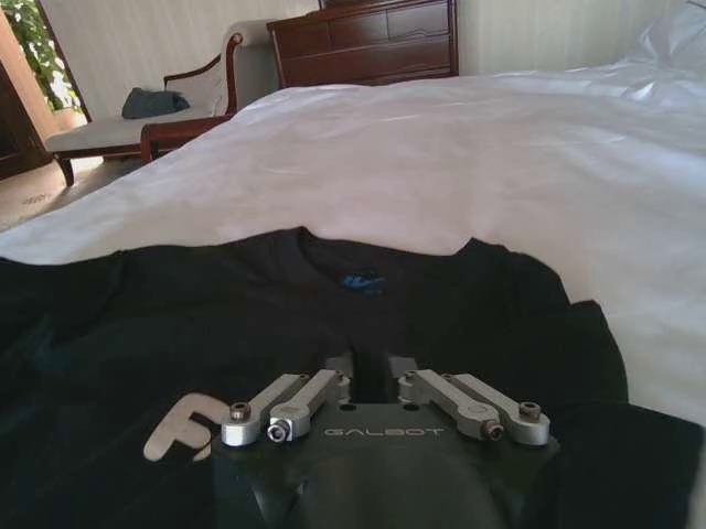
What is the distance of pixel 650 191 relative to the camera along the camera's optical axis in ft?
1.375

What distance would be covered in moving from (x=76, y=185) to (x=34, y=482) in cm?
366.8

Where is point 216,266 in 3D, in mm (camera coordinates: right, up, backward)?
(-123, 2, -405)

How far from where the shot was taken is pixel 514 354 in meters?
0.262

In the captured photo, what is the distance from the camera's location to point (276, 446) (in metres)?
0.114

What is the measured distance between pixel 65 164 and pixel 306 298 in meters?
3.771

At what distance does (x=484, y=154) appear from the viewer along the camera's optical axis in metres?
0.574

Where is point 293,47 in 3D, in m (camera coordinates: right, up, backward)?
(-0.344, 1.399, -2.723)

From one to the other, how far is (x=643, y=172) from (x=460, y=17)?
285.4 cm

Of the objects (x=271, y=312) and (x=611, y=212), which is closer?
(x=271, y=312)

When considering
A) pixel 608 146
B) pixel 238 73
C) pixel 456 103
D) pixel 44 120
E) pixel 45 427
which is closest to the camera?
pixel 45 427

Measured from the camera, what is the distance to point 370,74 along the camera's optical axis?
268.8cm

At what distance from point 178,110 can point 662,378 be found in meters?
3.648

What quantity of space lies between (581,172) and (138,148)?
307.9 centimetres

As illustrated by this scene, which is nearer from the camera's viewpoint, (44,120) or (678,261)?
(678,261)

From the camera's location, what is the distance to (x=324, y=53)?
269.0 cm

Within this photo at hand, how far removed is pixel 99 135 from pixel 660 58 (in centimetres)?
329.1

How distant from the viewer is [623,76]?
0.926m

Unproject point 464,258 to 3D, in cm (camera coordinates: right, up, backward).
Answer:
(9.7, 0.8, -36.1)

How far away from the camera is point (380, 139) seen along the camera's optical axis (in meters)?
0.719

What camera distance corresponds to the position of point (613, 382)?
0.762 feet

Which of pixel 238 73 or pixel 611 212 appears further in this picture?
pixel 238 73

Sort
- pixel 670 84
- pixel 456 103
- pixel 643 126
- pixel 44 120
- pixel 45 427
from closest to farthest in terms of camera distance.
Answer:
pixel 45 427, pixel 643 126, pixel 670 84, pixel 456 103, pixel 44 120
